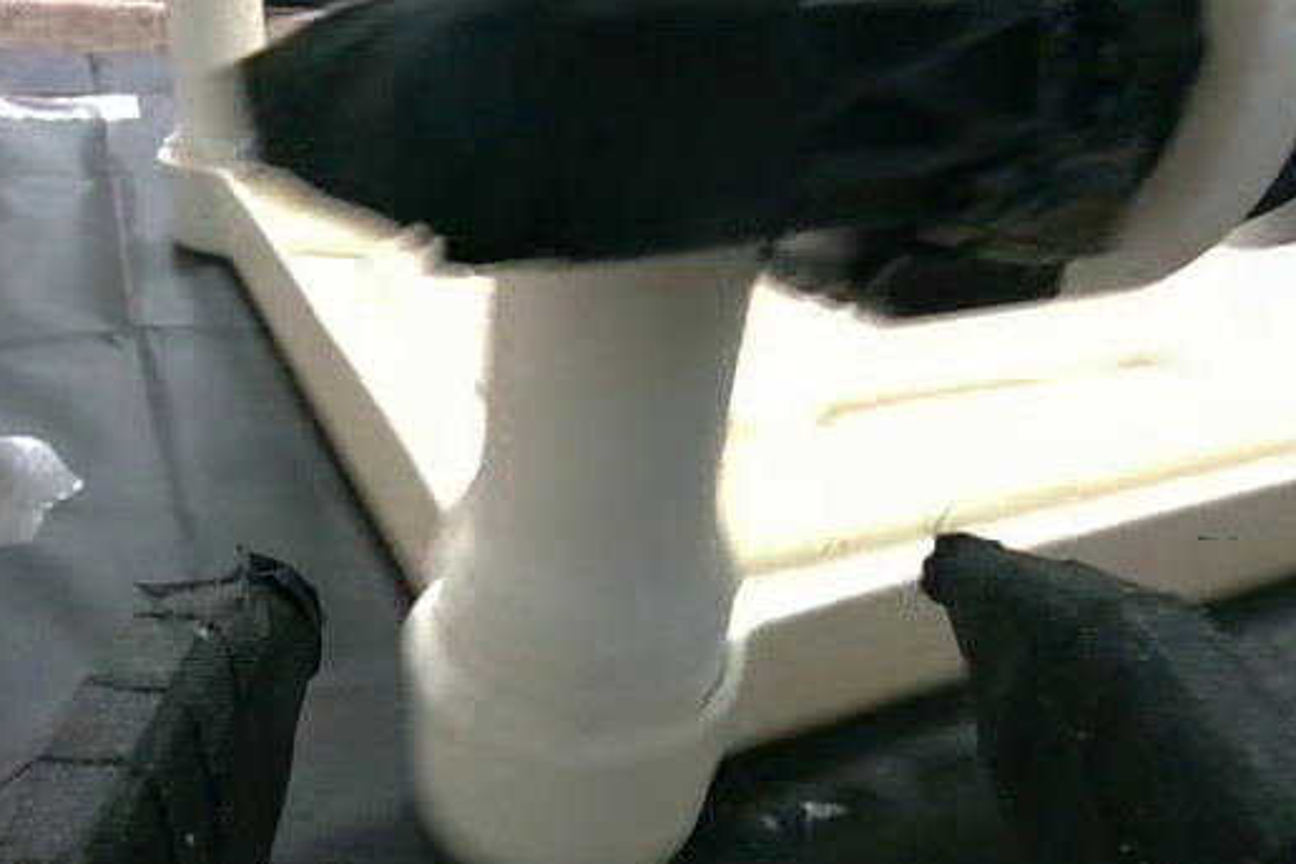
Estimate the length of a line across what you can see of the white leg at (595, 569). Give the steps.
Physical span ≈ 4.8 cm
Endpoints: (438, 562), (737, 577)
Span in pixels = √((737 − 438)² + (577 − 562)²) = 299 px
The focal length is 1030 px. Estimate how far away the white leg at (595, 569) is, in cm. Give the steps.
Distance from the camera = focal length × physical span / span in pixels = 1030 × 4.8 / 299 = 16.5 cm
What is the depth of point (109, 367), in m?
0.333
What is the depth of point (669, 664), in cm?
15.7
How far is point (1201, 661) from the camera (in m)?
0.072
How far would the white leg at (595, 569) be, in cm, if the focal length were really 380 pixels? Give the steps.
Distance from the camera = focal length × physical span / span in pixels = 380 × 4.8 / 299 = 6.1 cm
